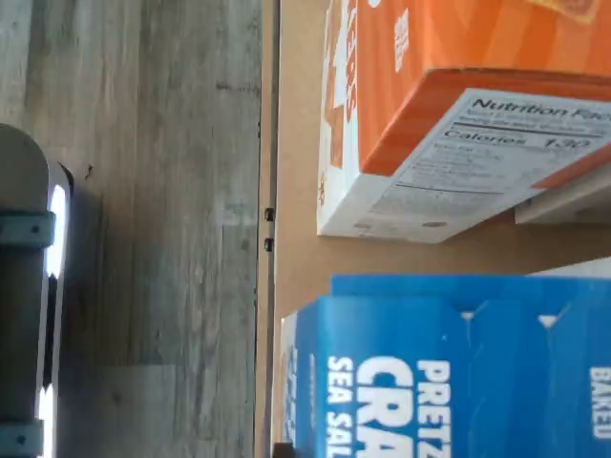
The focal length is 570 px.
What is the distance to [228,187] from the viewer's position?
1.055 metres

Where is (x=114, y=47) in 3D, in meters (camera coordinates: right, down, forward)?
(-0.370, -0.356, 1.076)

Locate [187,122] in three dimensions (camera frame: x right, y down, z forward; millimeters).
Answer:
(-233, -216, 1067)

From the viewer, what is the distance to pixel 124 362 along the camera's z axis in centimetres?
98.2

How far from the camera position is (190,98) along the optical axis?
1.076 metres

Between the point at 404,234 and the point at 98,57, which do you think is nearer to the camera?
the point at 404,234

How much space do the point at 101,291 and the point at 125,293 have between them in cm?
4.0

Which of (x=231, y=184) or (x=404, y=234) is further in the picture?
(x=231, y=184)

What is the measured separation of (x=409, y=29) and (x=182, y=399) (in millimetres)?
936

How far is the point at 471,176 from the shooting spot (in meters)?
0.194

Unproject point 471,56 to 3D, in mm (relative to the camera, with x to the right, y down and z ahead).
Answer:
(33, -39, 122)

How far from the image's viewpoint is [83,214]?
3.334ft

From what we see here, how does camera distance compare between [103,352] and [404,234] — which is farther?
[103,352]

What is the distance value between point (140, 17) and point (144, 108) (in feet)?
0.590

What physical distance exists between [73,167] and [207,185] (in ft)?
0.775

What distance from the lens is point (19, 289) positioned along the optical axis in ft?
2.205

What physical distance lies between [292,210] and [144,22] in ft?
2.990

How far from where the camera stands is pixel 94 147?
3.409ft

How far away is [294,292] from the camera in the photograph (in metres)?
0.319

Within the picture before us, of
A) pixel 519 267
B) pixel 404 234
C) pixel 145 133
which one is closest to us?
pixel 404 234

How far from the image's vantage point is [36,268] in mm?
678

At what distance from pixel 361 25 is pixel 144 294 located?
34.61 inches

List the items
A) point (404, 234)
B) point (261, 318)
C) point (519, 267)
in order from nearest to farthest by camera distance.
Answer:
point (404, 234) → point (519, 267) → point (261, 318)
